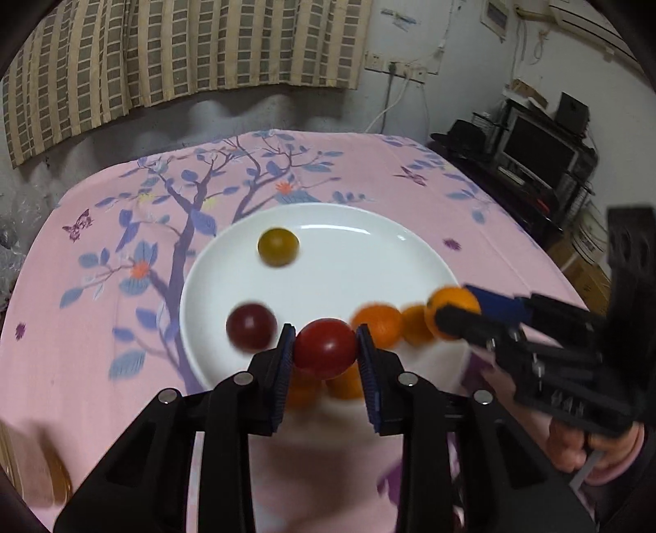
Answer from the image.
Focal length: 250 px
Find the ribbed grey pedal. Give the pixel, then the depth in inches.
I don't see any ribbed grey pedal in this image.

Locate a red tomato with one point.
column 325, row 347

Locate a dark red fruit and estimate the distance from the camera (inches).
column 251, row 326, 6.7 inches

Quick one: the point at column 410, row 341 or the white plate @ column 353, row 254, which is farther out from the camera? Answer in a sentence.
The farther one is the white plate @ column 353, row 254.

